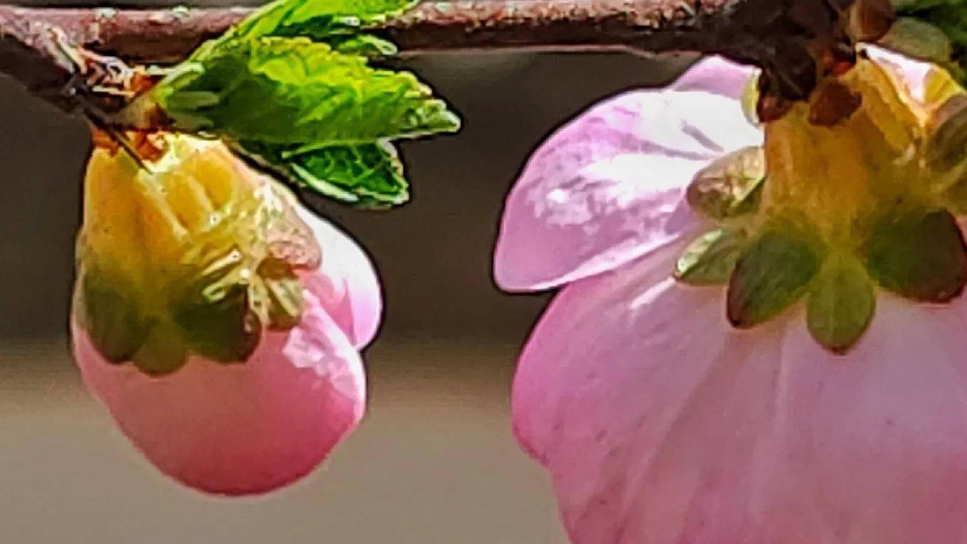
- How much jaw opening does the pink flower bud seen at (217,317) require?
- 12 millimetres
- How far away from the viewer does the serrated green leaf seen at (298,97) sit?
- 155 millimetres
